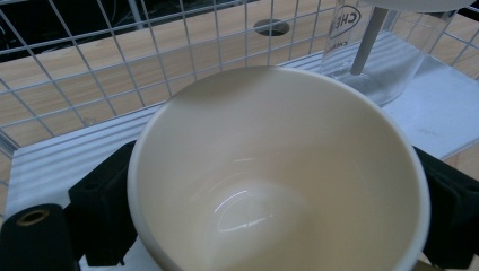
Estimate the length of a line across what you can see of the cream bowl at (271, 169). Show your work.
Real size ≈ 8.3 cm
Opposite edges: (129, 168), (421, 168)
Size in pixels = 421 − 129 = 292 px
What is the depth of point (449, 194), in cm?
6.3
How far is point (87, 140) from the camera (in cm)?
19.4
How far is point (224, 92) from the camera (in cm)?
9.3
